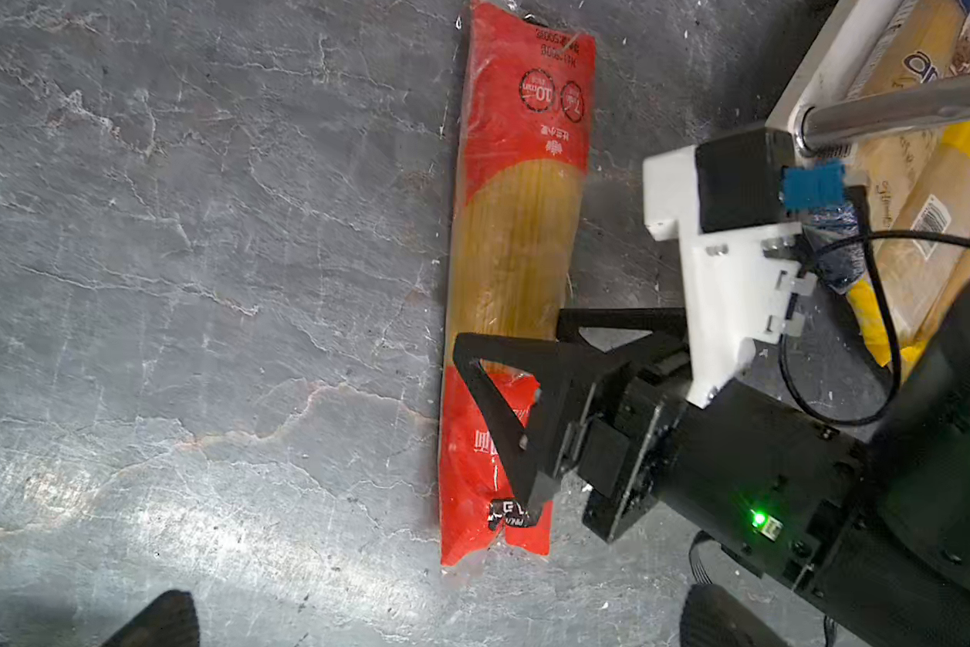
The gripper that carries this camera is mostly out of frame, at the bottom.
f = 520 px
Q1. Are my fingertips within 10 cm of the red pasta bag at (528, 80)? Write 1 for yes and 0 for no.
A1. 0

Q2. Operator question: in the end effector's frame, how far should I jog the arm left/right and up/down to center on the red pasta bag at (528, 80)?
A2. 5.0 cm to the right / 7.2 cm up

